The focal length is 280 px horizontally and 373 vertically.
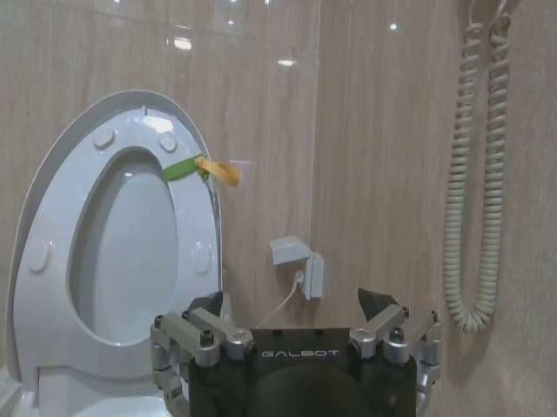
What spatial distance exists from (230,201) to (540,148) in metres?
0.780

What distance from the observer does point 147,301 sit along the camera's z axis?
612 millimetres

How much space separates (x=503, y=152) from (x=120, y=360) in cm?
64.5

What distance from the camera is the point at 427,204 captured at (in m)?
0.423

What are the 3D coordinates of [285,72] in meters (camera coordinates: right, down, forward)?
(0.014, -0.351, 0.945)

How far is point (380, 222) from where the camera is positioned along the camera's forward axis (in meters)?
0.550

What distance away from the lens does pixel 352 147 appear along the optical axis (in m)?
0.681

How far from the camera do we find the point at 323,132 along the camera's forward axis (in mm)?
893

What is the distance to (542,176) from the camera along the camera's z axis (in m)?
0.270

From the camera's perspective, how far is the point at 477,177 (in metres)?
0.317

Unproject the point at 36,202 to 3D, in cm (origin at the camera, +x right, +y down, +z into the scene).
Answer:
(-48.3, -1.2, 54.6)

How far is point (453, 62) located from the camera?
0.382 meters

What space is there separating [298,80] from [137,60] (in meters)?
0.509

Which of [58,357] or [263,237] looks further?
[263,237]

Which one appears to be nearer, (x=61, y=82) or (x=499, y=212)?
(x=499, y=212)

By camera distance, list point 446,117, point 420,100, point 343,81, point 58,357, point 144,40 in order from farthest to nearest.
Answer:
point 144,40, point 343,81, point 58,357, point 420,100, point 446,117

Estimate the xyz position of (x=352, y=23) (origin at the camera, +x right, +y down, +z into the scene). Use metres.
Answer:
(0.182, -0.361, 0.712)

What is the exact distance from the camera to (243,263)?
3.077 ft

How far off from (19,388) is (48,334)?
96 millimetres

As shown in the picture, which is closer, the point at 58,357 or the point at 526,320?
the point at 526,320

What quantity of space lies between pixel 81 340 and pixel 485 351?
646mm

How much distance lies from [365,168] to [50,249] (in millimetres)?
644

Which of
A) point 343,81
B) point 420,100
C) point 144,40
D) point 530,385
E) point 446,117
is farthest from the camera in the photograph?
point 144,40
